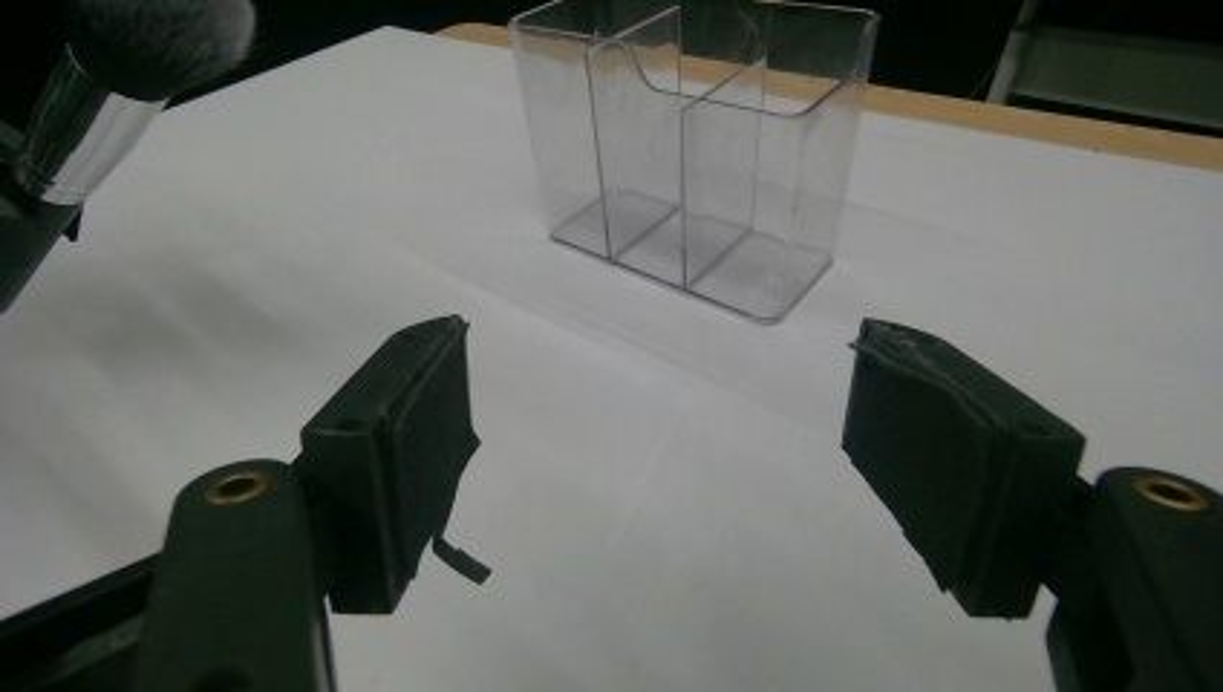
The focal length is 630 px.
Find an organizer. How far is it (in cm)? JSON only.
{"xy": [731, 223], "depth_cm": 23.1}
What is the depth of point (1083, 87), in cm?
136.1
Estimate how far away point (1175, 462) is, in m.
0.195
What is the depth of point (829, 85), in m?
0.236
